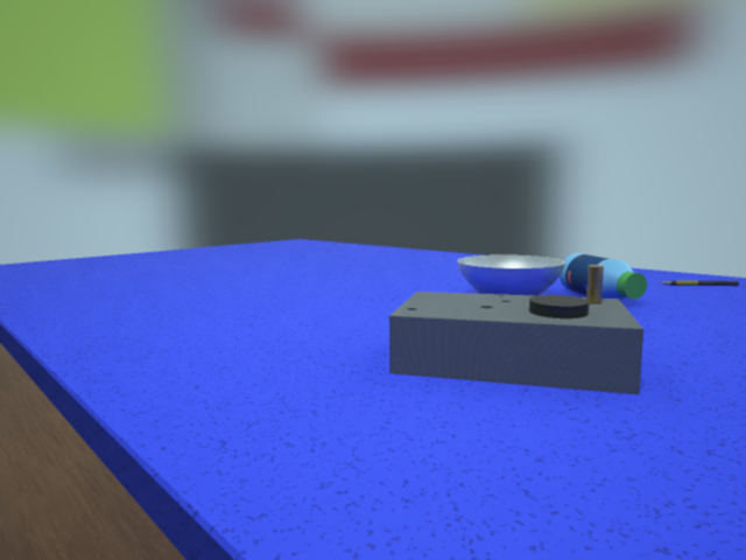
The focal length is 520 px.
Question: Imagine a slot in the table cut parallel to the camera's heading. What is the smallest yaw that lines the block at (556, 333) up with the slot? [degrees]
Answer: Roughly 73°

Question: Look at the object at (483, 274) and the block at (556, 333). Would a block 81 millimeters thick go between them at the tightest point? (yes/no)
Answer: Yes

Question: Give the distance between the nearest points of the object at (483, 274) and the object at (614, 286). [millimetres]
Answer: Roughly 25 millimeters

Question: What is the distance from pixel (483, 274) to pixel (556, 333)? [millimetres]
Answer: Roughly 252 millimeters

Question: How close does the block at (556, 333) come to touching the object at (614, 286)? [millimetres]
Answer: Roughly 176 millimeters

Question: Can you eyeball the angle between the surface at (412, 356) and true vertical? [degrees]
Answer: Roughly 0°

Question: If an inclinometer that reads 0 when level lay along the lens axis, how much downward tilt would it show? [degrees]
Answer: Roughly 9°

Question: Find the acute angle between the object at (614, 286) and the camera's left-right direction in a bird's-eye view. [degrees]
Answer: Roughly 77°

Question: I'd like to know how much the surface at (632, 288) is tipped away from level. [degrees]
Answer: Roughly 89°

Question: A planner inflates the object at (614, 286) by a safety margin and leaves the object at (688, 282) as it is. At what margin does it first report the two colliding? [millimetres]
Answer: Roughly 106 millimeters

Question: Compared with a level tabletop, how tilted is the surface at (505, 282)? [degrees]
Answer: Roughly 56°

